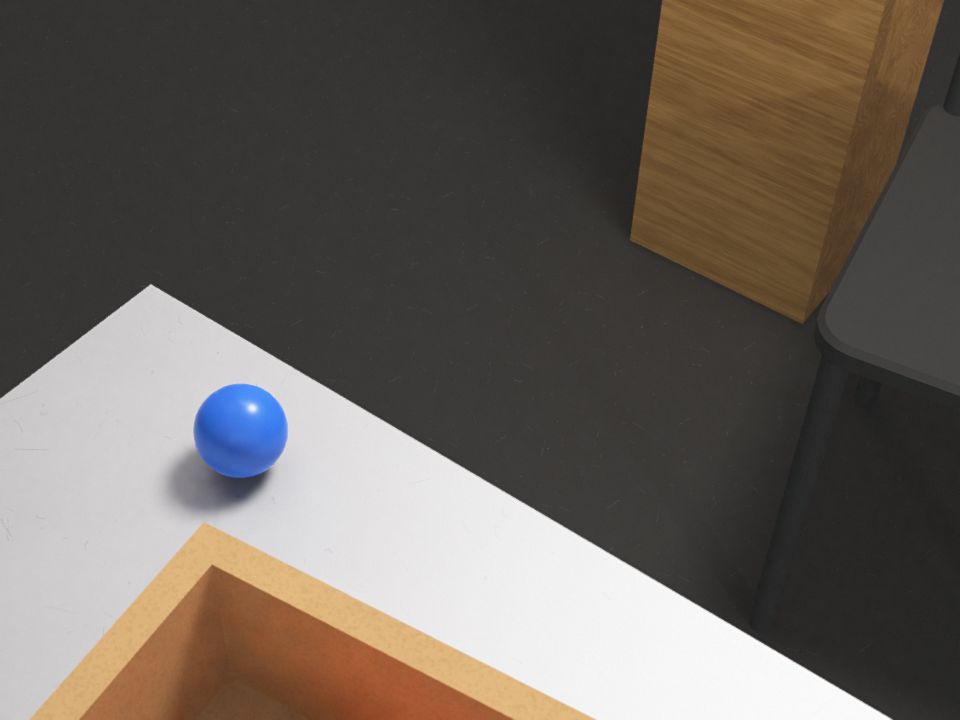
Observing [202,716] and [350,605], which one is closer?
[350,605]

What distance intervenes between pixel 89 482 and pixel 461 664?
0.221 meters

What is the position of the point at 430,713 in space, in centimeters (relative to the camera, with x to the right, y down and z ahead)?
(-1.7, 12.0, 51.7)

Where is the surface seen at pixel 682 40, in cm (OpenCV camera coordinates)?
(24.8, -39.2, 186.5)

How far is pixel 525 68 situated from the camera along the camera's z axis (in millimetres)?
2409

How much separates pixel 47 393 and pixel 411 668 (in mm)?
262

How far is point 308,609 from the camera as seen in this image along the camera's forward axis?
1.696 feet

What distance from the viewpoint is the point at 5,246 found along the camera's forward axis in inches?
82.15

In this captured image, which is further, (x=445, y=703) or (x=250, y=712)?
(x=250, y=712)

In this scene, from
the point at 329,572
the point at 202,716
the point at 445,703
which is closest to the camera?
the point at 445,703

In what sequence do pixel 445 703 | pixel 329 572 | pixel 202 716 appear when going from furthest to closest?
1. pixel 329 572
2. pixel 202 716
3. pixel 445 703

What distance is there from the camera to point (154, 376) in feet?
2.267

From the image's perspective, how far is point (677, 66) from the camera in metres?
1.894

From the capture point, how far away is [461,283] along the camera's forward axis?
2.063 metres

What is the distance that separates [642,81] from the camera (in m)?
2.395

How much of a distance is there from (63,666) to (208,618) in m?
0.080

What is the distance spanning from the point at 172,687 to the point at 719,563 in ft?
4.194

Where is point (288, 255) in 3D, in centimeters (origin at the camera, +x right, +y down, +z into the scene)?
(-26.3, -14.4, 209.1)

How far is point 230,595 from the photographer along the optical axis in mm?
537

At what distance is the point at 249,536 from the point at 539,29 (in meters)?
1.963

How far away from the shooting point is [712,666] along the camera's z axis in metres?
0.594

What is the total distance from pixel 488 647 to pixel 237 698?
99 millimetres
